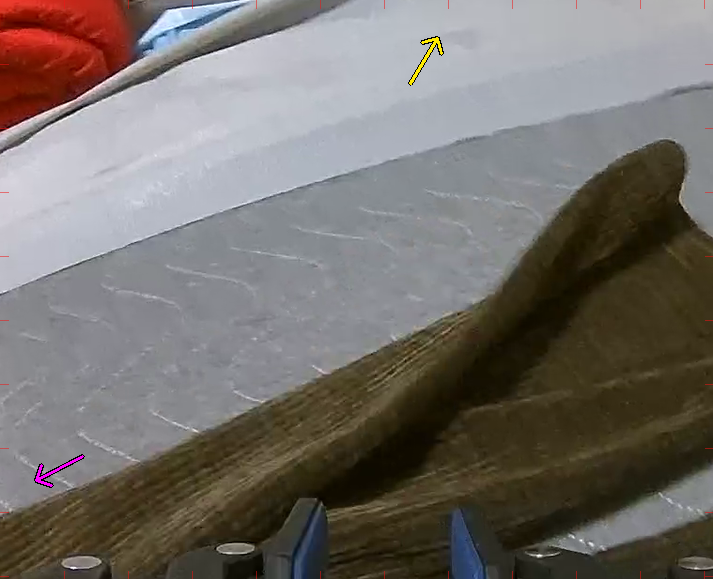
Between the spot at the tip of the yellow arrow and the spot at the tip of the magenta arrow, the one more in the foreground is the spot at the tip of the magenta arrow.
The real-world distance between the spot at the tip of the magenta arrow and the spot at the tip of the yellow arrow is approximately sixty-one centimetres.
